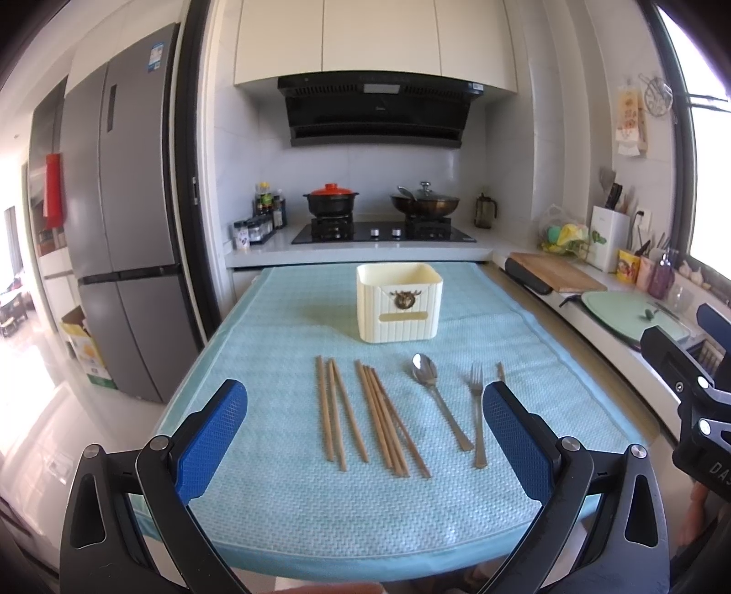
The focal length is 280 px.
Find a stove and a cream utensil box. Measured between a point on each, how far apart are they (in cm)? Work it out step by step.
Stove: at (323, 230), depth ~ 117.6 cm
Cream utensil box: at (399, 295), depth ~ 51.2 cm
Difference across the image ~ 38.1 cm
Depth difference = 117.6 - 51.2 = 66.4 cm
Straight-line distance = sqrt(difference across the image**2 + depth difference**2) = sqrt(38.1**2 + 66.4**2) = 76.6 cm
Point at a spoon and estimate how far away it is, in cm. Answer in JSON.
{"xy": [422, 366], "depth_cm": 45.8}
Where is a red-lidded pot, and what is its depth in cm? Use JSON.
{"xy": [331, 201], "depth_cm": 112.8}
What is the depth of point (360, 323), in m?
0.558
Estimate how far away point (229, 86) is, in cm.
79.2
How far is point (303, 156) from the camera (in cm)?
132.7
